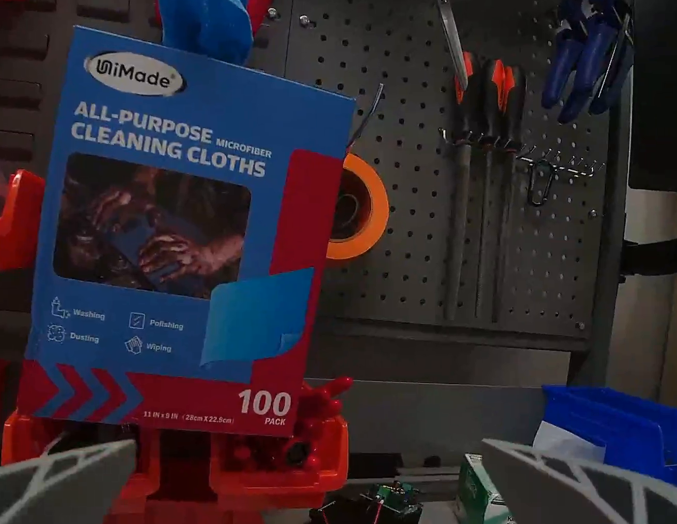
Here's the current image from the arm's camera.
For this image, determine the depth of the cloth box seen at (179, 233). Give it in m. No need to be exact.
~0.30 m
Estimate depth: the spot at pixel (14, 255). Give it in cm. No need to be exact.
~34 cm
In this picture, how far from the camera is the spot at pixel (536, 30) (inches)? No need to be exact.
~26 in
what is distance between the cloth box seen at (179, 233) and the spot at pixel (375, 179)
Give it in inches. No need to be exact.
~11 in
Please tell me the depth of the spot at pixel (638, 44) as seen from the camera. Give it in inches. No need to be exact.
~18 in
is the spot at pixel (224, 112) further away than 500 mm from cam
no
